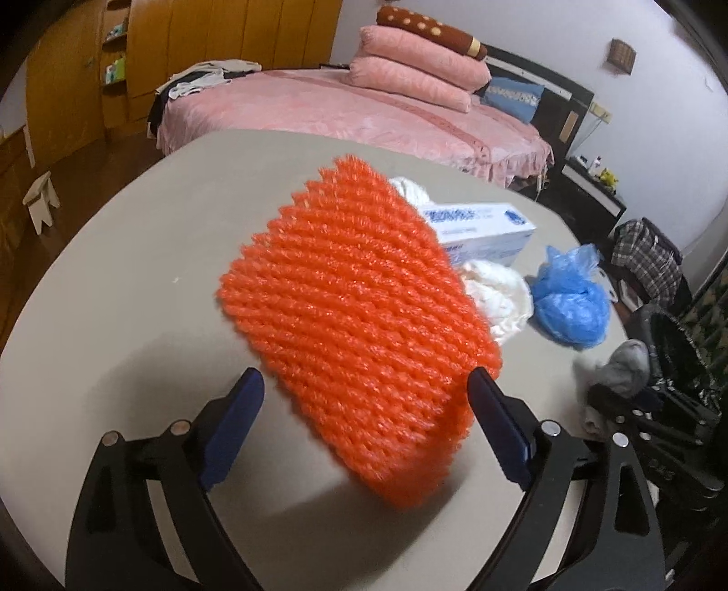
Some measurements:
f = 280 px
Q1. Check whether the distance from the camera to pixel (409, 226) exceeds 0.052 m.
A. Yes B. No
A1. A. Yes

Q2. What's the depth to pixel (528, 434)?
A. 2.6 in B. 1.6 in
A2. A. 2.6 in

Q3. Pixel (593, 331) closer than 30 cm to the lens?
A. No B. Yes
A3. B. Yes

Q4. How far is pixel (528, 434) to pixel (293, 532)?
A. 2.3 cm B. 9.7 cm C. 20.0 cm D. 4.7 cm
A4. B. 9.7 cm

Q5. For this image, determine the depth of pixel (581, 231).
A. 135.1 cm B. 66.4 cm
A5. A. 135.1 cm

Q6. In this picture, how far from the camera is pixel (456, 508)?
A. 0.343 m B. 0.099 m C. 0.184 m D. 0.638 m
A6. B. 0.099 m

